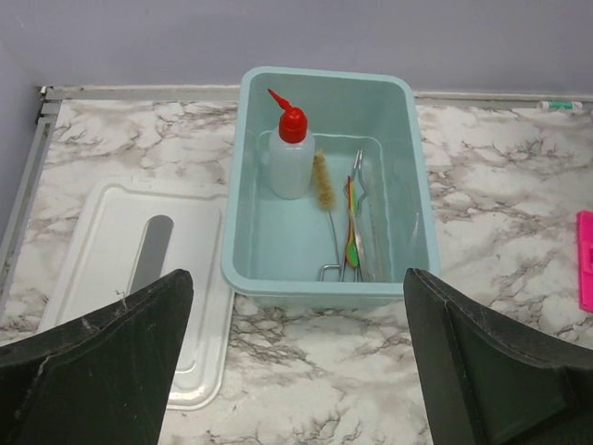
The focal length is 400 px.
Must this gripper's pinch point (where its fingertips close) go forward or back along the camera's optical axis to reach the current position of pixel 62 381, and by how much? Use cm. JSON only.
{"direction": "back", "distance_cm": 7.6}

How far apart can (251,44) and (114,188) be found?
29.1 centimetres

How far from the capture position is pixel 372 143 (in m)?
0.588

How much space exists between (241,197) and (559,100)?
0.646 m

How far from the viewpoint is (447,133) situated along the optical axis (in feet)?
2.164

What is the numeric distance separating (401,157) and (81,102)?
1.651ft

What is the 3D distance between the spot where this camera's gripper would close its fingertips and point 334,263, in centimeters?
39.1

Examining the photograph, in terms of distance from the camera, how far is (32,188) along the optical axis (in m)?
0.584

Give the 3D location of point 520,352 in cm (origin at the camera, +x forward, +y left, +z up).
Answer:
(7.1, -4.1, -2.4)

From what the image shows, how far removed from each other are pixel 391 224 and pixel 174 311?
0.423 meters

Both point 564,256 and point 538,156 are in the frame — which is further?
point 538,156

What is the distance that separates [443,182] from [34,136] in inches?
24.95

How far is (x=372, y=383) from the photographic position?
472 millimetres

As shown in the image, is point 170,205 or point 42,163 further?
point 42,163

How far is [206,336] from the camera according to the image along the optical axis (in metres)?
0.477

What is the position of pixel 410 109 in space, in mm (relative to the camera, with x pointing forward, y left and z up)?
(483, -140, 137)

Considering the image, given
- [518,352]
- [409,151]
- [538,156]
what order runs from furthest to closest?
[538,156] → [409,151] → [518,352]

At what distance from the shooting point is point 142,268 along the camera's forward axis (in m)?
0.509

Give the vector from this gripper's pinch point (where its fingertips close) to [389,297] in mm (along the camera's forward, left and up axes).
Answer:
(227, -87, -50)

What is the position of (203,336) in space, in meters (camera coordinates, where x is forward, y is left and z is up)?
(0.478, 0.109, -0.134)

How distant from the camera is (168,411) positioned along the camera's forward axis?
45.0cm

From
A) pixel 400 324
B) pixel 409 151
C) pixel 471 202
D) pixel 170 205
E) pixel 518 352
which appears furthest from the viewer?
pixel 471 202

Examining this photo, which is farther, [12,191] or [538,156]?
[538,156]

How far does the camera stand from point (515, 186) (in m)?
0.617

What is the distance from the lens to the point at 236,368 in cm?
47.4

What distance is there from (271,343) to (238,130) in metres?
0.255

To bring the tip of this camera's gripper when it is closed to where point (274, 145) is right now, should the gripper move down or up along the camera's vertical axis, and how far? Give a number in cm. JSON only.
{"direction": "up", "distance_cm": 11.6}
